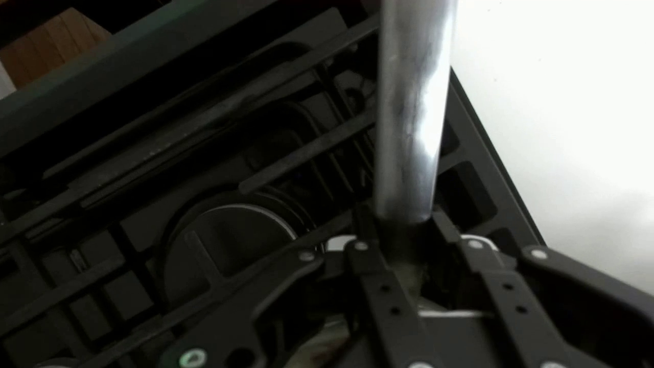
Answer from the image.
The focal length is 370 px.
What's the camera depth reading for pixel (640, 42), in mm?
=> Approximately 283 mm.
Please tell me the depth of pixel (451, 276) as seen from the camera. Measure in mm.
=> Depth: 121 mm.
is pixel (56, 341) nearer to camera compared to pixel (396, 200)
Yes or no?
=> no
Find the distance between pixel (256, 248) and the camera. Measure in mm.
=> Estimated at 285 mm.
